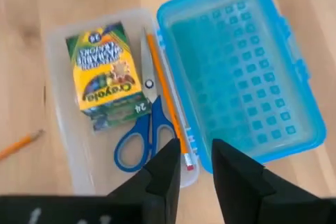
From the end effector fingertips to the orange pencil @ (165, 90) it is 173 mm.
